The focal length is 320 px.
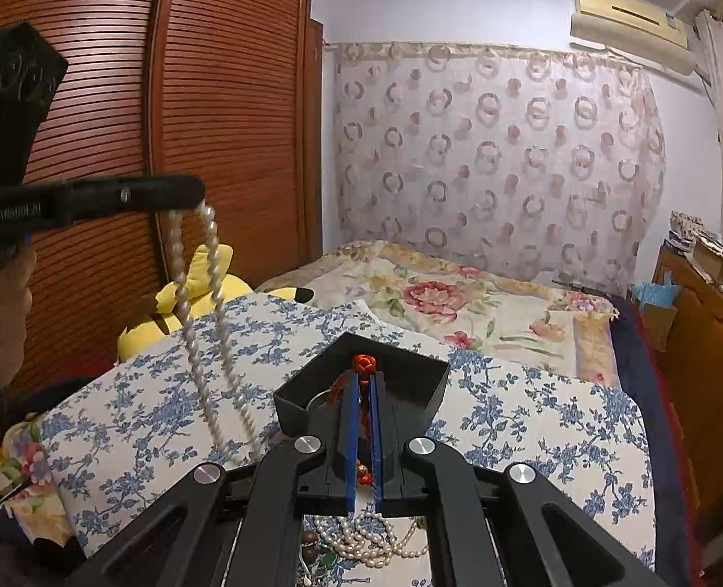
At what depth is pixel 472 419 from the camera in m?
0.316

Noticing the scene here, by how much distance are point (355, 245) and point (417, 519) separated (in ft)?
4.649

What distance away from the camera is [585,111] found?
1370 millimetres

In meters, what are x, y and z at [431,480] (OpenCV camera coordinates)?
(0.017, 0.045, 0.067)

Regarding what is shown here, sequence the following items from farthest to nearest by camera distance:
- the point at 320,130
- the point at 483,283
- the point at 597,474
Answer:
the point at 320,130 > the point at 483,283 > the point at 597,474

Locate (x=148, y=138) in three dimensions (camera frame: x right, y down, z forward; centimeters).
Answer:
(-61.5, -45.3, 70.0)

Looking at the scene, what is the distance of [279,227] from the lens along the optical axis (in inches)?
52.59

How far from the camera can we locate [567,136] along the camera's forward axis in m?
1.504

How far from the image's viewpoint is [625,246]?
151.1 cm

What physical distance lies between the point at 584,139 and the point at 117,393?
2.299 metres

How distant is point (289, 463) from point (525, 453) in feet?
0.959

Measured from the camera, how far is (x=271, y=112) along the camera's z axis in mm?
1101

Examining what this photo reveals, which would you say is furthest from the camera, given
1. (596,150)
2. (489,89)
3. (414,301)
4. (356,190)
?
(356,190)

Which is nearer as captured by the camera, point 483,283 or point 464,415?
point 464,415

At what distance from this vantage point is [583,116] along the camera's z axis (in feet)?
4.563

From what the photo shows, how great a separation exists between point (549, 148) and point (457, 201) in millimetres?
732

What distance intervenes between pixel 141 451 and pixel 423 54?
237.3 centimetres

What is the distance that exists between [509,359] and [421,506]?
0.900 m

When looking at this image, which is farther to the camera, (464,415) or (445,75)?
(445,75)

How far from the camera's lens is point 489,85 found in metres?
1.606

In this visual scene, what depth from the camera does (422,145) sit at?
197.0 cm

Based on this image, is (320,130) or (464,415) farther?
(320,130)

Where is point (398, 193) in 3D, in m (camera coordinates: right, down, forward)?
(0.256, -0.702, 2.183)
